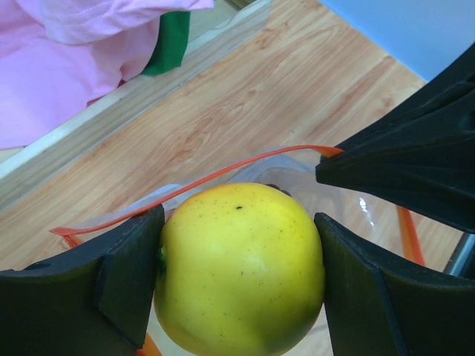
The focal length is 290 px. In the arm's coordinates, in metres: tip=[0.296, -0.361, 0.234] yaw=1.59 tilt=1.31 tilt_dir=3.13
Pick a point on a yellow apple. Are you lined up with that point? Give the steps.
Yellow apple: pixel (237, 267)
Going straight down, the gripper lands at: (240, 216)
Gap right in the picture ≈ -0.006 m
Gap up in the picture ≈ -0.031 m
Picture right, in the arm's axes = (cos(yaw), sin(yaw)) = (cos(1.59), sin(1.59)) = (-0.019, 1.000)
Picture up, in the arm's axes = (-sin(yaw), cos(yaw)) = (-1.000, -0.019)
Move = gap right * picture right + gap up * picture up = -0.006 * (-0.019, 1.000) + (-0.031) * (-1.000, -0.019) = (0.031, -0.005) m
Goal = tip + move = (0.296, -0.361) + (0.031, -0.005) = (0.327, -0.366) m
Distance to move = sqrt(0.031^2 + (-0.005)^2) = 0.031 m
Lined up (within 0.02 m)? 0.031 >= 0.02, so no
